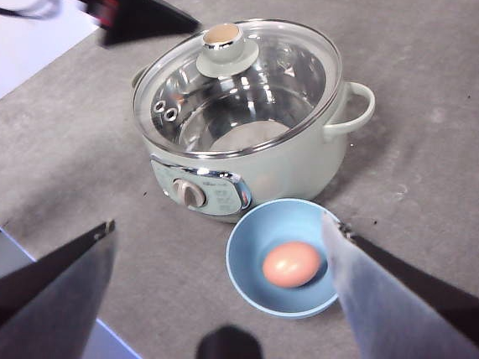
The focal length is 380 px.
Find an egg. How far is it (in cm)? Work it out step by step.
Pixel: (292, 262)
Endpoints: (262, 264), (320, 264)
Span in the image = 320 - 262 = 58 px
Real span ≈ 5.6 cm
Distance from the camera = focal length · real span / span in the image = 380 · 5.6 / 58 = 36.7 cm
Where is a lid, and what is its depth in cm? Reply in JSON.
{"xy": [243, 85], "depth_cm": 49.9}
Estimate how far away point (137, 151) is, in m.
0.588
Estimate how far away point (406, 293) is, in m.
0.086
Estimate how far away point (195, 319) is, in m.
0.394
